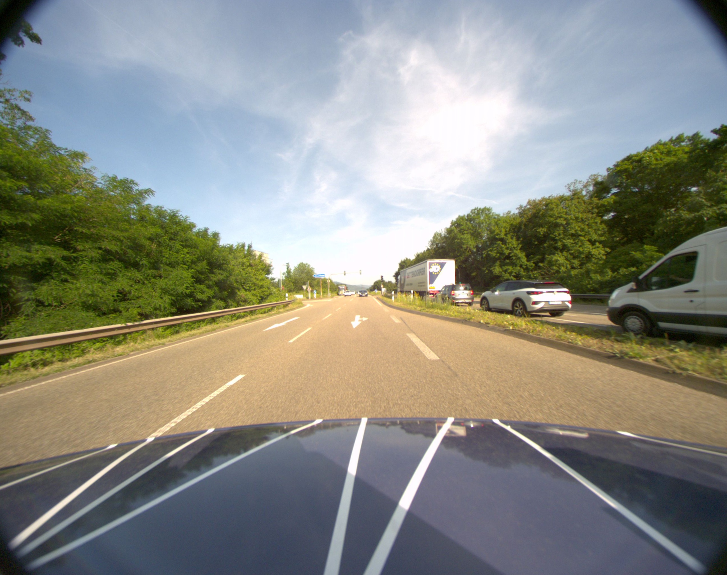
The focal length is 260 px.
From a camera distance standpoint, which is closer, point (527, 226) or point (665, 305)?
point (665, 305)

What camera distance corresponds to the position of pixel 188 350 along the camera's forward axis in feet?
25.3

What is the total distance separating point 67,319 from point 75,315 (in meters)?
0.46

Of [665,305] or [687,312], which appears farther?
[665,305]

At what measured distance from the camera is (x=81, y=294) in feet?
27.3

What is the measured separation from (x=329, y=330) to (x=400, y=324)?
10.2 ft

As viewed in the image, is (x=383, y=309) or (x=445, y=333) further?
(x=383, y=309)

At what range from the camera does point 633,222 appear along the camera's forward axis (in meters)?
32.7

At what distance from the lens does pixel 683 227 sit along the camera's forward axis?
20.4 m

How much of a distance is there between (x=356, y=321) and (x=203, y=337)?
661 centimetres

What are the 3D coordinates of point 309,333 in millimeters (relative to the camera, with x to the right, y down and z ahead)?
(-2130, 1672, 9838)

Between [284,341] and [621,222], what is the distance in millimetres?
50250

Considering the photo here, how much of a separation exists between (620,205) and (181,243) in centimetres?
4917

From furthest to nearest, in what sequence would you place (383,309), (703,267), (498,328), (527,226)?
(527,226)
(383,309)
(498,328)
(703,267)

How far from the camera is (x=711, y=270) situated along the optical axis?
15.9 feet

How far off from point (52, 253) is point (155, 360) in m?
7.30

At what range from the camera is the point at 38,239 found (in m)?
9.67

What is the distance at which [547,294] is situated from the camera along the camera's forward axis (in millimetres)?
10029

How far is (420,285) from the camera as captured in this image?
1030 inches

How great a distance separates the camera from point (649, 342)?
5928 millimetres

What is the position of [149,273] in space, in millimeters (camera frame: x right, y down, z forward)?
(-10417, -815, 12337)

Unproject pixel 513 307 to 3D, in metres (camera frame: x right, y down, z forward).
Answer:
(6.51, 0.74, 11.19)

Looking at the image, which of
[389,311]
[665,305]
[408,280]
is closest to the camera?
[665,305]
